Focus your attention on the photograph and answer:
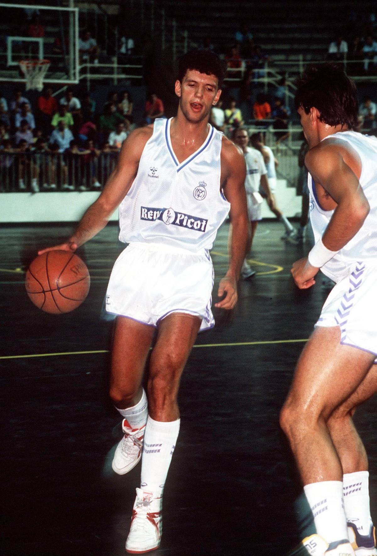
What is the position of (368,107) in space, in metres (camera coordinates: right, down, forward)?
(5.23, -4.96, 23.77)

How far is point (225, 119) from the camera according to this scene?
21.7 meters

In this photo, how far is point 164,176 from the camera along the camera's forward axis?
4.33 m

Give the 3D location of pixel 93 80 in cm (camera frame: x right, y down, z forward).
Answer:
(-270, -562, 2317)

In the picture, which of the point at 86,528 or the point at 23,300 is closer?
the point at 86,528

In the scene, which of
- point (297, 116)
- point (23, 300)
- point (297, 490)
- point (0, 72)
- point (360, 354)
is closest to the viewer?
point (360, 354)

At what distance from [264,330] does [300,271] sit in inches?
187

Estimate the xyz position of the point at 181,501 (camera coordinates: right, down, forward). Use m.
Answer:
(-0.04, 1.11, 4.05)

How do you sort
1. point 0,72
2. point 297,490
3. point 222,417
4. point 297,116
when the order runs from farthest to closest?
point 297,116
point 0,72
point 222,417
point 297,490

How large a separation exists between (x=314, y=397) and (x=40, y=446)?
2.15 meters

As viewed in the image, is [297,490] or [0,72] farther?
[0,72]

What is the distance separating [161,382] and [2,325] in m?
4.87

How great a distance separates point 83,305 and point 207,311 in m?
5.57

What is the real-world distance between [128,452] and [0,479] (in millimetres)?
704

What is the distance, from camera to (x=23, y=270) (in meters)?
12.3

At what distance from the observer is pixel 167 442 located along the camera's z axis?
386 centimetres

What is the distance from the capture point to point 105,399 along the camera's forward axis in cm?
581

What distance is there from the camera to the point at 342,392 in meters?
3.26

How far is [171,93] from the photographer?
24047mm

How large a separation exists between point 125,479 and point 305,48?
2555 centimetres

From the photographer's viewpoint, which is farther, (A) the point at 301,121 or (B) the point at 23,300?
(B) the point at 23,300

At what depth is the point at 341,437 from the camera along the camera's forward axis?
3523 mm

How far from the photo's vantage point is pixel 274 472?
445 centimetres
